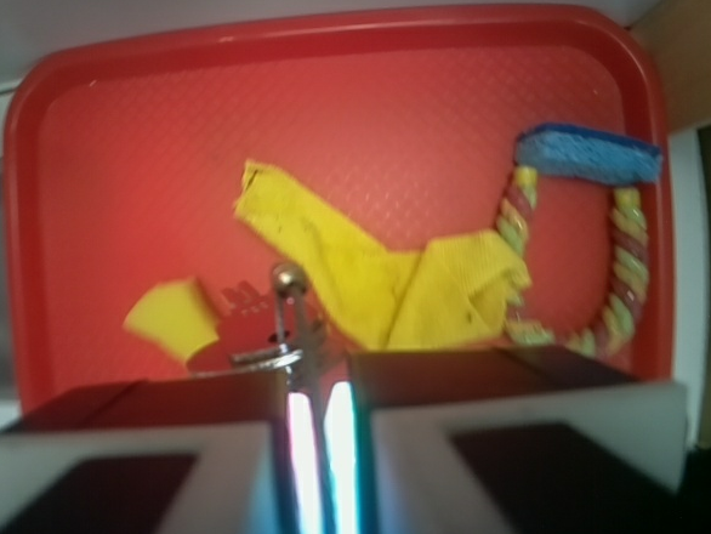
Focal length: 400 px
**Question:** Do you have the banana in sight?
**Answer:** no

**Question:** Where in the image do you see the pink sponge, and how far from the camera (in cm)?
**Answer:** I'd need a view that shows the pink sponge, and this one doesn't.

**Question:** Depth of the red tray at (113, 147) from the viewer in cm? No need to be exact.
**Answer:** 24 cm

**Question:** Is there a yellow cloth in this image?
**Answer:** yes

